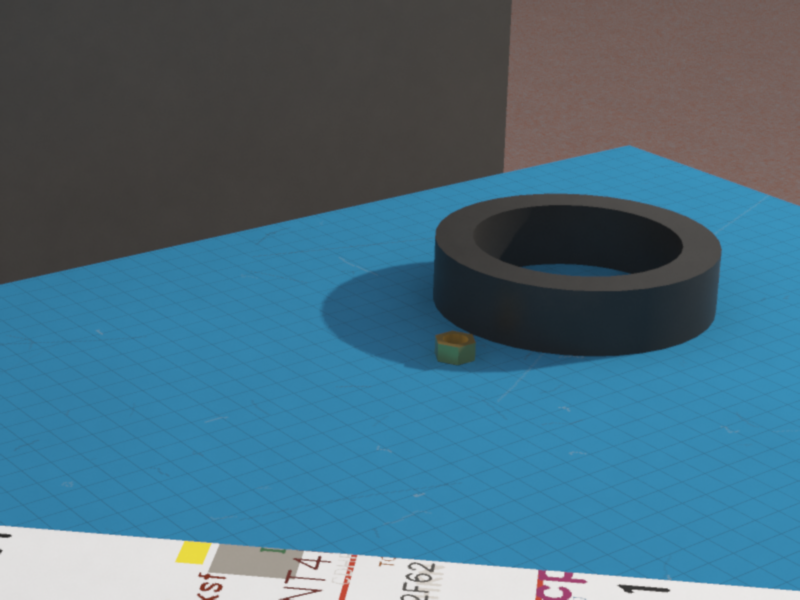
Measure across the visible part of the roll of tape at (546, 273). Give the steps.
True size ≈ 10.0 cm
Edges: (434, 268), (718, 281)
Size in pixels = √((718 − 434)² + (281 − 268)²) = 284 px
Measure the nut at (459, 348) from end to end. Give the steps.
True size ≈ 1.3 cm
Edges: (435, 348), (475, 348)
Size in pixels = 475 − 435 = 40 px
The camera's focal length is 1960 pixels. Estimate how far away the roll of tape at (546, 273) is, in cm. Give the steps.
Distance = focal length × true size ÷ size in pixels = 1960 × 10.0 ÷ 284 = 69.0 cm
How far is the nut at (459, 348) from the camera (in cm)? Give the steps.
Distance = focal length × true size ÷ size in pixels = 1960 × 1.3 ÷ 40 = 63.7 cm
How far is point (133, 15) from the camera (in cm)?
83.2
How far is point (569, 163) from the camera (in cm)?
87.1
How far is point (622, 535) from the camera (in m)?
0.550
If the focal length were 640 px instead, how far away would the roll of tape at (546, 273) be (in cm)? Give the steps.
Distance = focal length × true size ÷ size in pixels = 640 × 10.0 ÷ 284 = 22.5 cm
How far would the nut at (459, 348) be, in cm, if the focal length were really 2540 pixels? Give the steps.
Distance = focal length × true size ÷ size in pixels = 2540 × 1.3 ÷ 40 = 82.5 cm
